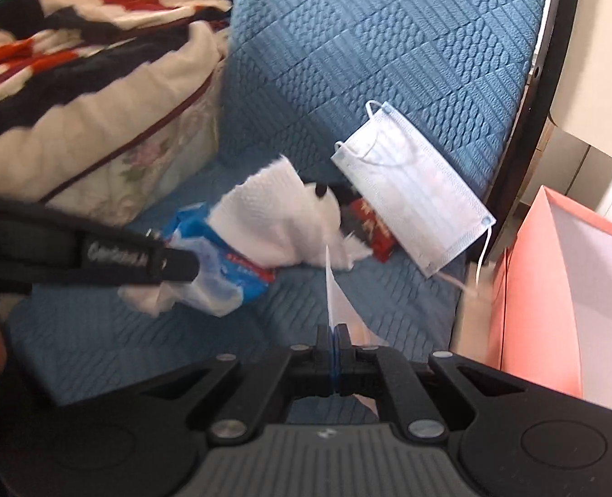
<question>Does the spot at pixel x=134, y=313 appear deeper in the image than the spot at pixel x=379, y=377? Return a boolean.</question>
<answer>True</answer>
<question>So how far away from us is the spot at pixel x=86, y=115 in this picture? No need to be exact. Say it as you would aloud.</question>
<answer>Twenty-six centimetres</answer>
<question>Next: the spot at pixel x=143, y=68 or the spot at pixel x=484, y=38, which is closer to the camera?</question>
<answer>The spot at pixel x=484, y=38</answer>
<question>Please estimate how far the spot at pixel x=379, y=377 lies from the spot at pixel x=314, y=325. No need to be exact. Say it as you would aloud.</question>
<answer>Nineteen centimetres</answer>
